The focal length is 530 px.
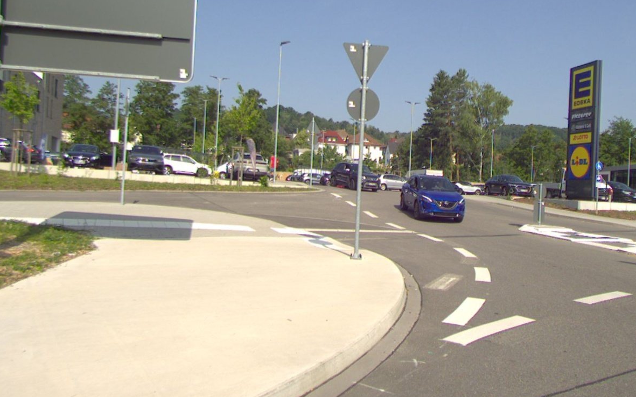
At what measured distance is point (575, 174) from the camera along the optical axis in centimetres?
3140

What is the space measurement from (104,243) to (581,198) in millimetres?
28687

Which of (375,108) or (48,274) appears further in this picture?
(375,108)

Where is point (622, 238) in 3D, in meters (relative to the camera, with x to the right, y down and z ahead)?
(9.63, 1.21, 16.34)

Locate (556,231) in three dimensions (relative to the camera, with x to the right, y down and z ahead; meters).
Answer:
(8.12, 1.07, 17.78)

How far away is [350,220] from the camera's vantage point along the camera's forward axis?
1867 centimetres

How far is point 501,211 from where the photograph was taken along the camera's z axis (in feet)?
83.6

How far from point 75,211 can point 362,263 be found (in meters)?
8.42

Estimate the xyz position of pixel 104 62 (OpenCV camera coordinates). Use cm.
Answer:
(-314, -195, 806)

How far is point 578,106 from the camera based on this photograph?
102 feet

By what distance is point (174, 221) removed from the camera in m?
13.4

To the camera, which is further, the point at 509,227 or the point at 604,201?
the point at 604,201

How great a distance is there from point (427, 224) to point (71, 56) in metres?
13.2

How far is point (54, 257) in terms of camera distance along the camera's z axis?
8285 millimetres

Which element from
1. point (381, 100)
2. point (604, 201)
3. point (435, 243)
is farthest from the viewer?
point (604, 201)

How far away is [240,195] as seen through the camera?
23.9 metres

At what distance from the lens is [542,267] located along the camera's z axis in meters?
10.1

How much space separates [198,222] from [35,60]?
6.25 meters

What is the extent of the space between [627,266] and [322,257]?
6.44 m

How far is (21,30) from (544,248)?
1188 cm

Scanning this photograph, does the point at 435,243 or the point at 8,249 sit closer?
the point at 8,249

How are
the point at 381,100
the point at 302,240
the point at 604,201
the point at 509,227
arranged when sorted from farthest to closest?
the point at 604,201 → the point at 509,227 → the point at 302,240 → the point at 381,100

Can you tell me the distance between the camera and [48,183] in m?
22.7
